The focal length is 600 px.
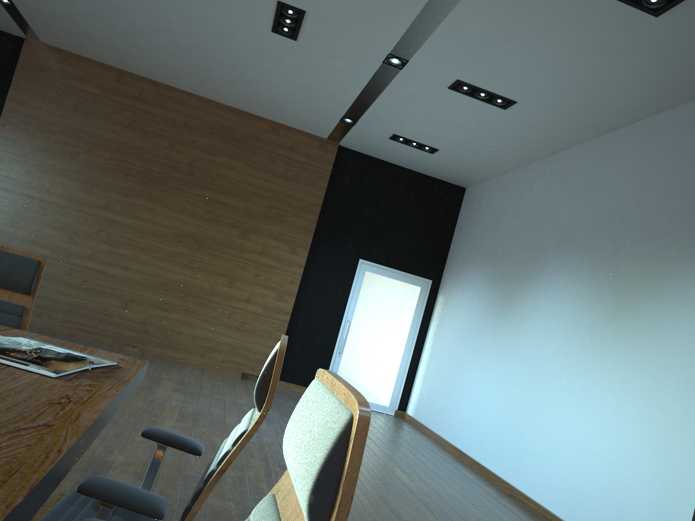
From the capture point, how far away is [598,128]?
19.5ft

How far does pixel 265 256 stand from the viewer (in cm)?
869

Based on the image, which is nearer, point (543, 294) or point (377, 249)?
point (543, 294)

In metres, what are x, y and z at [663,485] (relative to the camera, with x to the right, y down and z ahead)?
(2.17, 1.35, 4.12)

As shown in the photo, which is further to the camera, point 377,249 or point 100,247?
point 377,249

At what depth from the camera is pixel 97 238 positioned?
821 cm

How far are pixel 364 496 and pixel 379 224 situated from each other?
17.5ft

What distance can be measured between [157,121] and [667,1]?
6536 millimetres

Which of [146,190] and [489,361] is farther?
[146,190]

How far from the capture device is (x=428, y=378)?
344 inches

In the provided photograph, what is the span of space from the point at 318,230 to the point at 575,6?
17.5 feet

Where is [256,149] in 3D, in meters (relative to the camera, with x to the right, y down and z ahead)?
(-1.30, -2.00, 8.65)

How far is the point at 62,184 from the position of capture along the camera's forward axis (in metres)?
8.11

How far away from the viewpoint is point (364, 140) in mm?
8449

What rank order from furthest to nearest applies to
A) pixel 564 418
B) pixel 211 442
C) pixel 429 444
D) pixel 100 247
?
pixel 100 247, pixel 429 444, pixel 564 418, pixel 211 442

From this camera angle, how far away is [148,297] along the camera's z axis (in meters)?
8.36

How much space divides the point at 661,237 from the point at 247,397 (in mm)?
4759

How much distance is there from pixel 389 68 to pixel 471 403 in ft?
12.9

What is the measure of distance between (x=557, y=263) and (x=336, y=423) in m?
5.80

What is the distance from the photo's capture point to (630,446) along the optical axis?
14.8 feet

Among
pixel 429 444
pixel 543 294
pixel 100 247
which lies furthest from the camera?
pixel 100 247

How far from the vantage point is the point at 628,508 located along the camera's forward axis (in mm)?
4362

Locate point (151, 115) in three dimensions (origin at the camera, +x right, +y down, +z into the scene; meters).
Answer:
(-2.73, -2.40, 8.35)
